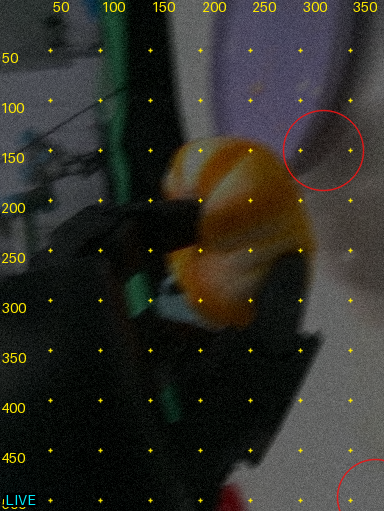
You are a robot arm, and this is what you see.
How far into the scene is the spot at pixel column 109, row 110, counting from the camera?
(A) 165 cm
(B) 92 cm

B

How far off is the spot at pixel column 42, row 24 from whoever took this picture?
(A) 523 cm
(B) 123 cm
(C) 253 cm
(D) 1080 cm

B

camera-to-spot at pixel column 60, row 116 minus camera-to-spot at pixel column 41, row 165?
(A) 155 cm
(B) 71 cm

B

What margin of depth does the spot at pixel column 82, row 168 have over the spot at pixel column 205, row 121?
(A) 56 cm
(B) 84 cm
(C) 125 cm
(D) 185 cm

B

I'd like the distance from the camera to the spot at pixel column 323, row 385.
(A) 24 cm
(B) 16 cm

A

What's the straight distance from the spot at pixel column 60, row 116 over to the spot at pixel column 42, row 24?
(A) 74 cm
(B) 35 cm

A

